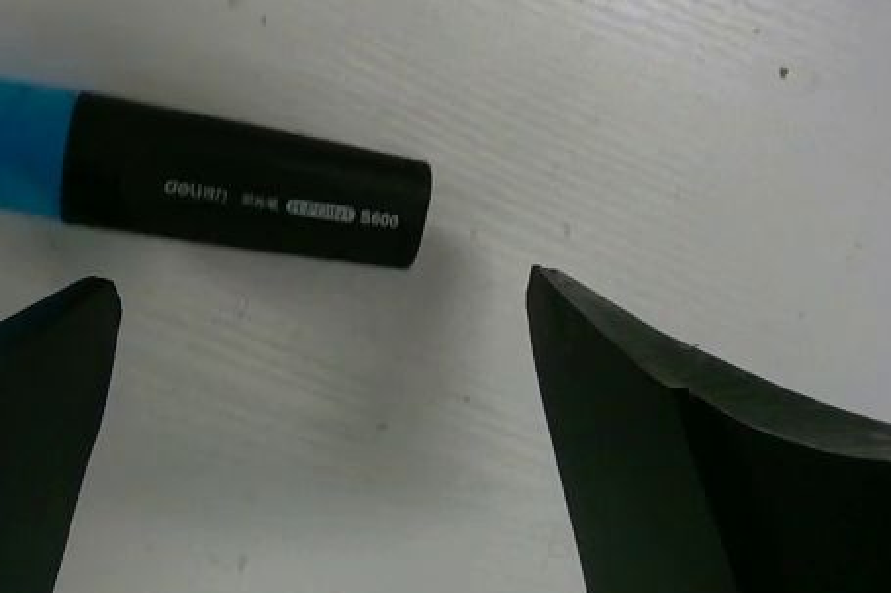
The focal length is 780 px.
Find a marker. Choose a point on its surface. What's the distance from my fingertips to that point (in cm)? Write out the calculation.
Where the fingertips would meet: at (321, 289), depth ~ 14.9 cm
Marker: at (91, 159), depth ~ 15.0 cm
Forward = object depth - fingertip depth = 15.0 - 14.9 = 0.1 cm
Right of the fingertips ~ -4.5 cm
Down from the fingertips ~ -2.5 cm
Straight-line distance = sqrt(forward**2 + right**2 + down**2) = sqrt(0.1**2 + (-4.5)**2 + (-2.5)**2) = 5.1 cm
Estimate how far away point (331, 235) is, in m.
0.16
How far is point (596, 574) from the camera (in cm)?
11.1
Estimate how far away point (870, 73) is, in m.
0.17
